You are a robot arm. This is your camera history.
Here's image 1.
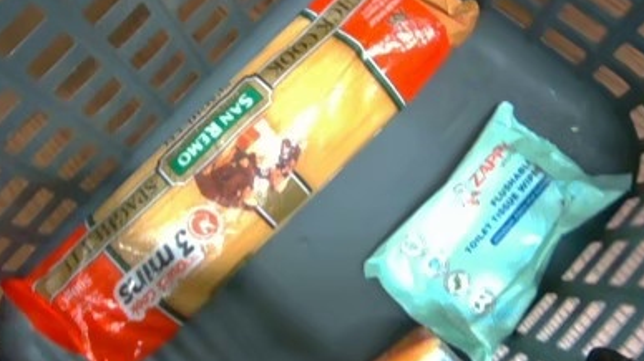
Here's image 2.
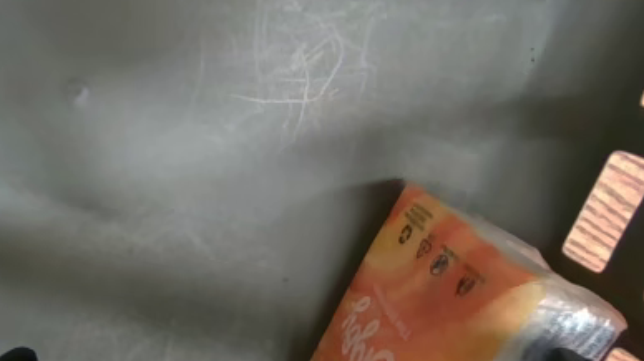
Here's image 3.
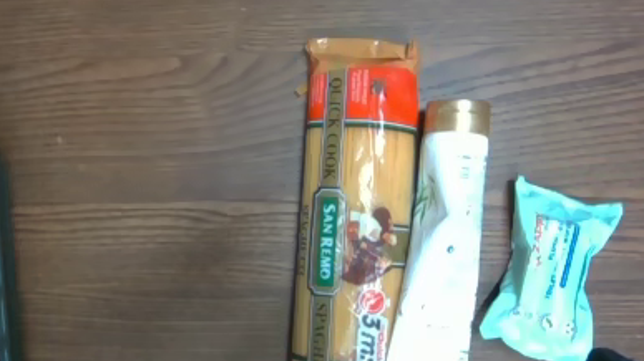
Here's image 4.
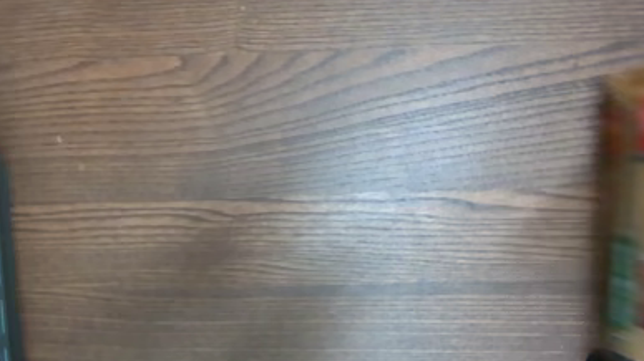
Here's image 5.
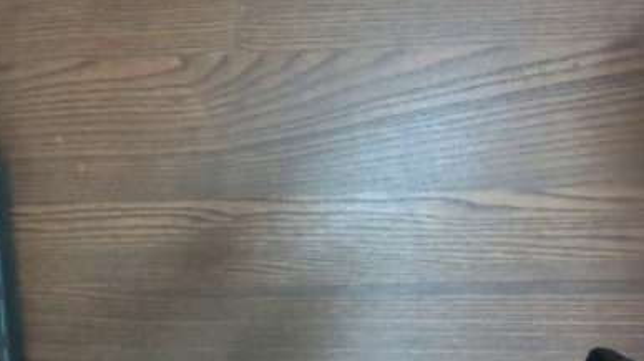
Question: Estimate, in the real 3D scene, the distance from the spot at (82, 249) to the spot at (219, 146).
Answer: About 143 mm

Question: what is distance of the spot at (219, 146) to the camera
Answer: About 443 mm

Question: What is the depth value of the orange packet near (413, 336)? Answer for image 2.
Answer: About 102 mm

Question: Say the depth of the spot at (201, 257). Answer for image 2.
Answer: About 135 mm

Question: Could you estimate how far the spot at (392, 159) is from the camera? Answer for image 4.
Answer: About 445 mm

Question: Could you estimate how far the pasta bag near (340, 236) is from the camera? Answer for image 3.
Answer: About 404 mm

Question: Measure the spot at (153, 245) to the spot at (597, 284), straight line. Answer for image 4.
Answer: About 357 mm

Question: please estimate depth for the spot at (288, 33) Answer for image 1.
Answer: About 333 mm

